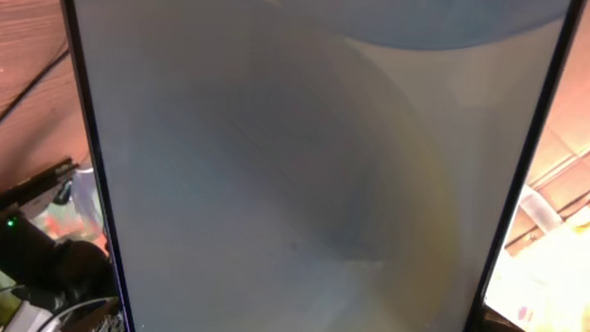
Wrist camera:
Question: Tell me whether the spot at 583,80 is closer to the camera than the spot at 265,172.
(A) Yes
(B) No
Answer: B

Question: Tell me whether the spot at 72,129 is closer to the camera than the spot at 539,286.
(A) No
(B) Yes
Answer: B

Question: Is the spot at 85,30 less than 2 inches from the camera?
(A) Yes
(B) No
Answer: B

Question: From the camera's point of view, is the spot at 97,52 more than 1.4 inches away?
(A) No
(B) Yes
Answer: B

